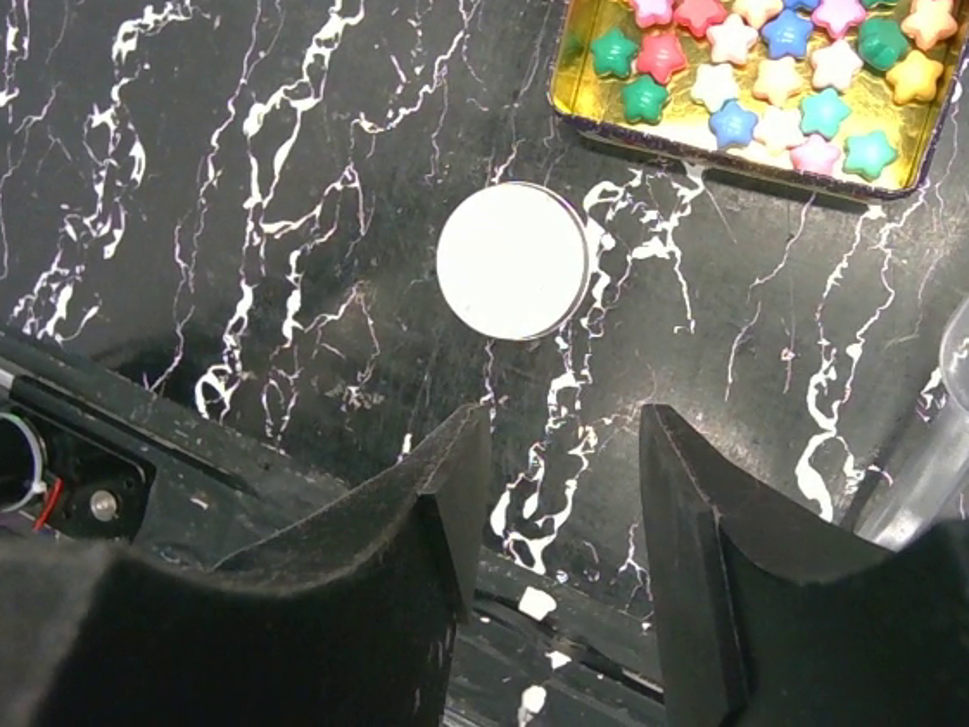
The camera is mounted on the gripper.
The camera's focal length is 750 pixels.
Q: Tell me the sideways distance I'd have to cover to line up with the shallow gold rectangular tin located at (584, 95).
A: right by 11 mm
Q: In this image, how far are the gripper's fingertips from the white round lid?
A: about 254 mm
Q: Would a 600 mm advance of the TCP along its approach vector fall short of the shallow gold rectangular tin? Write 1 for yes and 0 for no.
A: 0
